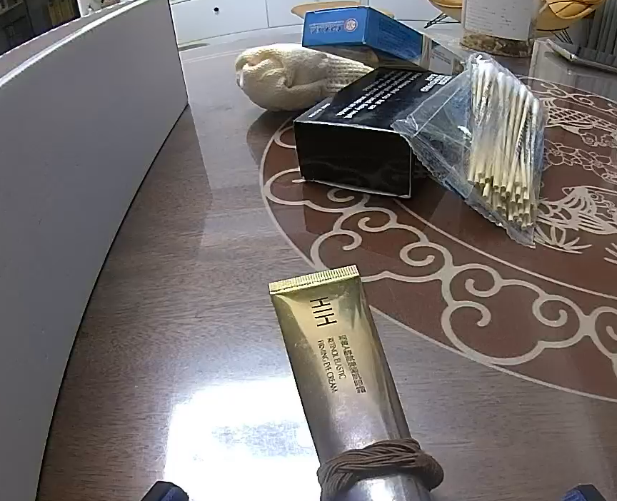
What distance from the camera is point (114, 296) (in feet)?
0.577

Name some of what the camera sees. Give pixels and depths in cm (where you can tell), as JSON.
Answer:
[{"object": "brown hair tie", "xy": [376, 458]}, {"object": "table", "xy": [212, 268], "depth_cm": 17.9}, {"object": "black box", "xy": [362, 140], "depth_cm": 18.8}]

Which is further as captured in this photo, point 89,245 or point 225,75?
point 225,75

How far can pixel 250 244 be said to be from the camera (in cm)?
18.8

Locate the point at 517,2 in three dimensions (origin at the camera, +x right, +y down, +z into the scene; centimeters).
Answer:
(19.1, -26.9, 36.2)

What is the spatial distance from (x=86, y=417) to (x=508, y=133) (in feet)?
0.707

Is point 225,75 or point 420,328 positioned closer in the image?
point 420,328

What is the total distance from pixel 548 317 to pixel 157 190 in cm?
20.4

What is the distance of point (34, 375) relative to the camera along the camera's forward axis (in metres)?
0.128

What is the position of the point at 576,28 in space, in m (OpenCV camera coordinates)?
(1.414, -1.402, 1.963)

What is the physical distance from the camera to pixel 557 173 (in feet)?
0.700

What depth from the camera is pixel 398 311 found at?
0.493 feet

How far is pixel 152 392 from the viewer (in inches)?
5.39

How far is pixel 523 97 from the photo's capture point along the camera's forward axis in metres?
0.216

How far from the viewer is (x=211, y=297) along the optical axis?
166 millimetres

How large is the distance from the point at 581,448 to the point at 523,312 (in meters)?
0.055

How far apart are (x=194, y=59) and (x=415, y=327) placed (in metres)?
0.446

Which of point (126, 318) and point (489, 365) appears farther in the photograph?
point (126, 318)
